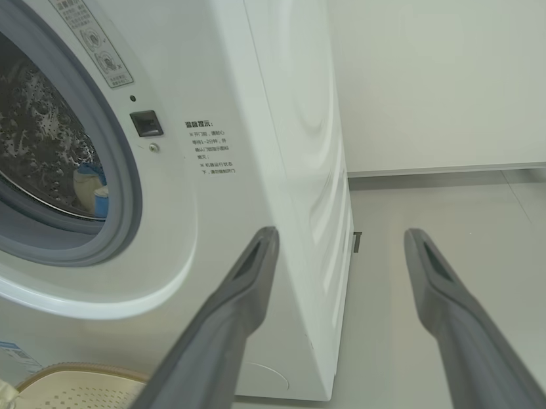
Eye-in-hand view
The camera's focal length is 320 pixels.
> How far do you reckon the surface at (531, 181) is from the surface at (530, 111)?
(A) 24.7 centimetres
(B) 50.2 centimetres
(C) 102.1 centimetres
A
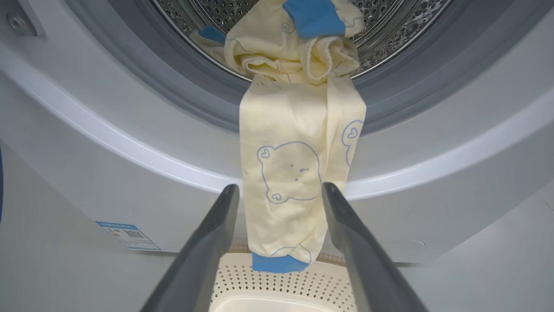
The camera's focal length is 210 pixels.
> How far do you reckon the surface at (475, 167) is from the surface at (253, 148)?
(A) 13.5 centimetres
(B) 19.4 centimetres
B
